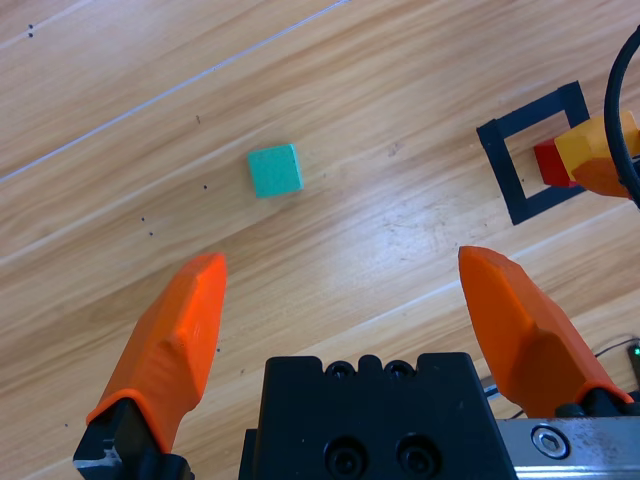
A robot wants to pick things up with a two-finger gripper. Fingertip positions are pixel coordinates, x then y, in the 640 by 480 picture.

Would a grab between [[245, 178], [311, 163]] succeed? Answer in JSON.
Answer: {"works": true}

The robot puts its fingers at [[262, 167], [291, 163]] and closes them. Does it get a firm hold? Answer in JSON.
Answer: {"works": false, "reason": "too_narrow"}

